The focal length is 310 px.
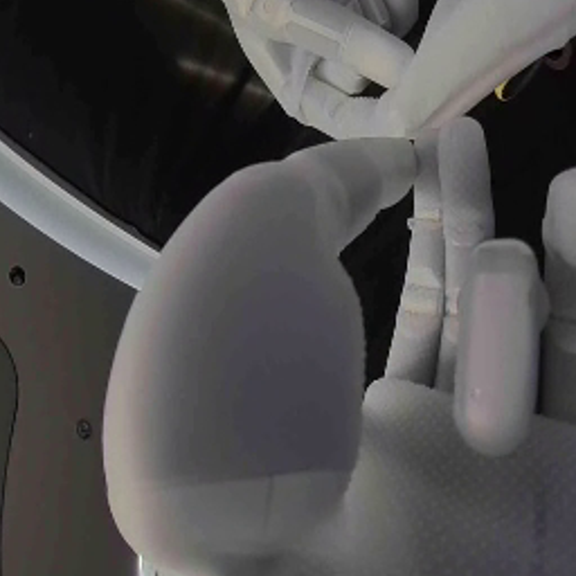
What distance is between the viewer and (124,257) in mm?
1460

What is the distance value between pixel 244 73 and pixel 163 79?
0.312 m

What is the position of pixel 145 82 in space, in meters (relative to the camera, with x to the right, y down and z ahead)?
(-0.575, -0.588, 1.019)

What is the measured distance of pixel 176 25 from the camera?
88.0 centimetres

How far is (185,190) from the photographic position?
1.363 meters

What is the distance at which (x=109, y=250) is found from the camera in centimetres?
141.2

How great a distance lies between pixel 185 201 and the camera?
1.409 m

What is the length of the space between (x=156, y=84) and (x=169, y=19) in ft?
0.702

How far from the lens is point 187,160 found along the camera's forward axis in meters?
1.254

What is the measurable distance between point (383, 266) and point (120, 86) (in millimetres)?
1108

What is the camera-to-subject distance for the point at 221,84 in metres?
1.028

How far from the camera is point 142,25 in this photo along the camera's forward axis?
87.5cm

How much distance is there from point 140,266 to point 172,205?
0.304 meters

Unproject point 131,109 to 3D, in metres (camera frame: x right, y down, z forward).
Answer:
(-0.655, -0.536, 1.093)

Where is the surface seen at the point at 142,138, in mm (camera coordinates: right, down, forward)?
(-632, -472, 1184)

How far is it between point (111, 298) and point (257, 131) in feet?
3.007

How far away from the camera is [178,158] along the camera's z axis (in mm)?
1248

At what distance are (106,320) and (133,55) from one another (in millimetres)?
902
